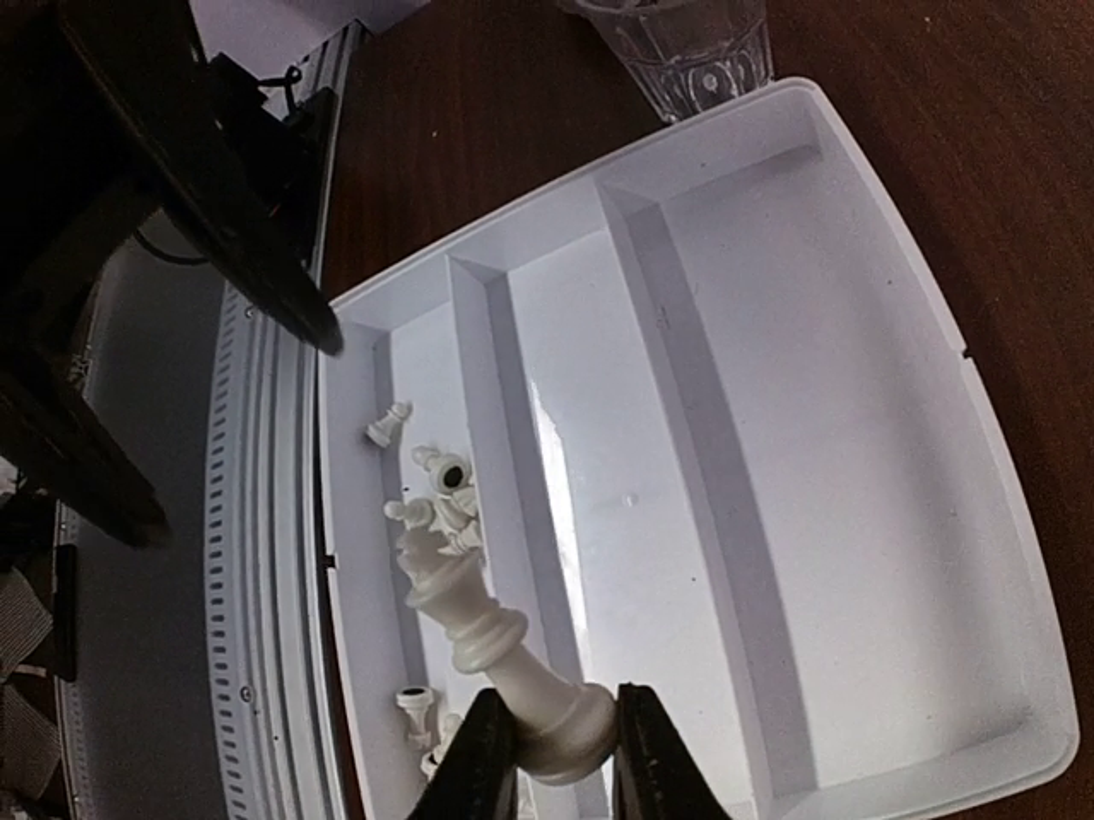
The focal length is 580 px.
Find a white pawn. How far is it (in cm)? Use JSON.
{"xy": [385, 427], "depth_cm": 28.7}
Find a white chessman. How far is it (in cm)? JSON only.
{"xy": [564, 718], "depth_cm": 7.7}
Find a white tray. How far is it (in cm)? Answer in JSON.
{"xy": [693, 359], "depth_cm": 23.2}
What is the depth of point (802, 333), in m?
0.213
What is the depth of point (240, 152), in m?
0.365
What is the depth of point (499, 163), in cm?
32.2
